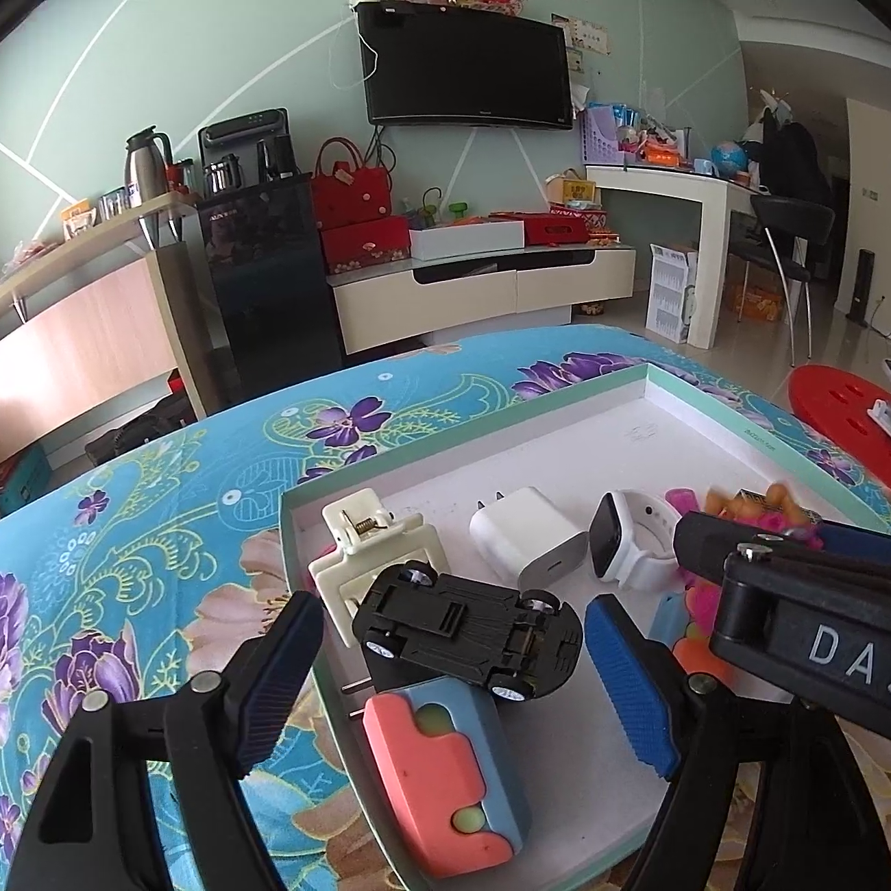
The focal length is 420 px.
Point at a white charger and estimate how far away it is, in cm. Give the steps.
Location: (526, 535)
Edge pixels: (485, 505), (566, 574)
Apparent size = √((566 - 485)² + (574 - 505)²) = 106 px
Actual size ≈ 5.2 cm
Distance from the camera = focal length × actual size / apparent size = 420 × 5.2 / 106 = 20.6 cm
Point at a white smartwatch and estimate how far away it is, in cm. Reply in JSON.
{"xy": [628, 542], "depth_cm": 17.0}
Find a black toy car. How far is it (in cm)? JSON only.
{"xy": [467, 635], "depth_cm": 12.5}
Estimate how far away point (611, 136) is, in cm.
128.9
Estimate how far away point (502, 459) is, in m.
0.274
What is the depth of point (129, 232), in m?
0.728
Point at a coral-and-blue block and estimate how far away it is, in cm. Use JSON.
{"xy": [443, 775], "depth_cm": 10.7}
